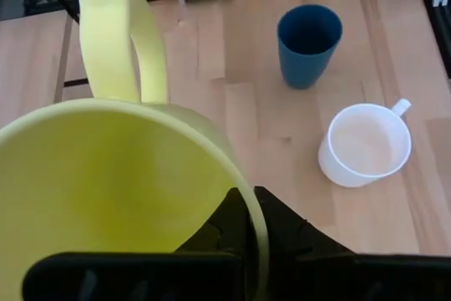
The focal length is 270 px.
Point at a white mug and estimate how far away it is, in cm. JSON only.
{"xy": [365, 147], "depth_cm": 37.2}
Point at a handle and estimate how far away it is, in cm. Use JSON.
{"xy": [118, 22], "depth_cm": 7.8}
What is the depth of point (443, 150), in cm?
36.5
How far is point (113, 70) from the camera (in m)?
0.080
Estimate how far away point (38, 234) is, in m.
0.106
